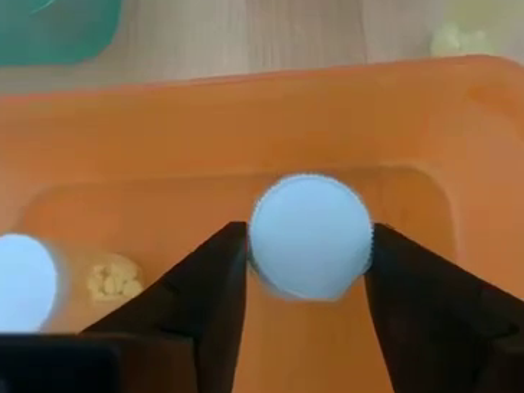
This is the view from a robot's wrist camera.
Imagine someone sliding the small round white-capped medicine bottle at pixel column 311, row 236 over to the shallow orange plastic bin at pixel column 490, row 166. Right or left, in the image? right
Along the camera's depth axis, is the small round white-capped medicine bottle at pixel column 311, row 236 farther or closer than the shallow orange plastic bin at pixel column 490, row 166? closer
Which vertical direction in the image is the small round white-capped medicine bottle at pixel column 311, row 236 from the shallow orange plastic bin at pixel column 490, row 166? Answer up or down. down
